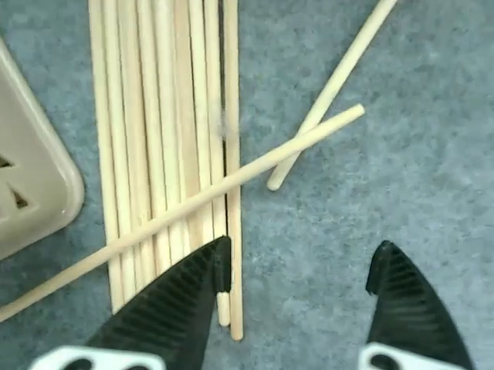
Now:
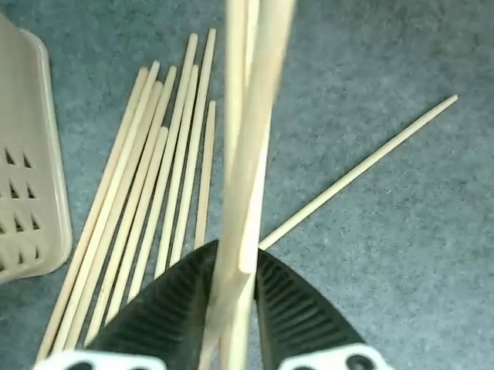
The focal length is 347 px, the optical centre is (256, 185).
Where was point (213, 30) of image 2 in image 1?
out of view
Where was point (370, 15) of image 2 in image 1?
out of view
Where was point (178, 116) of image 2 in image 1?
out of view
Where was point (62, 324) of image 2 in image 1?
[112, 278]
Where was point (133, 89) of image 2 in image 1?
out of view
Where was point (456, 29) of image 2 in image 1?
out of view
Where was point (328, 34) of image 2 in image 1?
out of view
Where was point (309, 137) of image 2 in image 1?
out of view
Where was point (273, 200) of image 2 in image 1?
[330, 22]
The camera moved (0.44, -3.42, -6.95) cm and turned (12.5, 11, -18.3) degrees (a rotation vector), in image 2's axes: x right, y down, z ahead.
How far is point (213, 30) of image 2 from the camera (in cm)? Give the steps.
Same point in image 1: out of view, so can't triangulate
Depth ≈ 22.1 cm
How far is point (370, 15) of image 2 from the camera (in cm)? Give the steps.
Same point in image 1: out of view, so can't triangulate
Depth ≈ 23.6 cm
